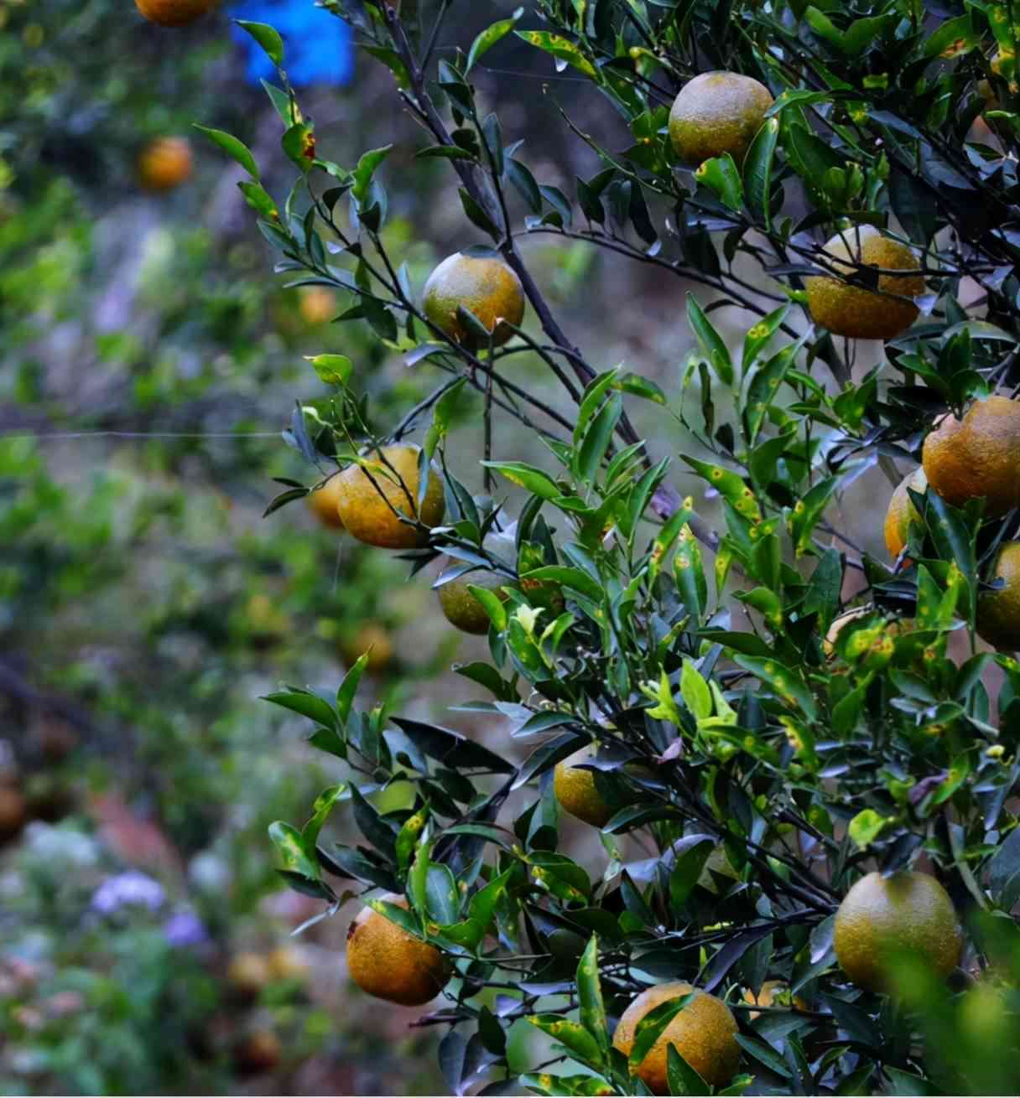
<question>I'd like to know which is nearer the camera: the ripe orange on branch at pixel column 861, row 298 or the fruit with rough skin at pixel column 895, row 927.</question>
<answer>fruit with rough skin</answer>
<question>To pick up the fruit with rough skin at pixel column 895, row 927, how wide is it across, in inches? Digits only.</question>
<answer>2.4</answer>
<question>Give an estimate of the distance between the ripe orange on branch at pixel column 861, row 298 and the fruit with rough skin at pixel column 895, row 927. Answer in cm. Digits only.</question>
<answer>37.5</answer>
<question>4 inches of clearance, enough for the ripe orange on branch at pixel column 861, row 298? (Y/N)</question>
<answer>Y.</answer>
